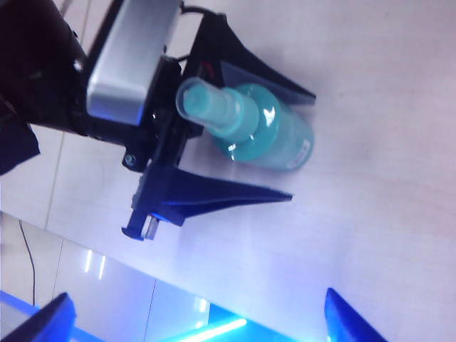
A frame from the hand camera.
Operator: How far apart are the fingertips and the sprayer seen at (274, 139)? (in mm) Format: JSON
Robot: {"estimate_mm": 107}
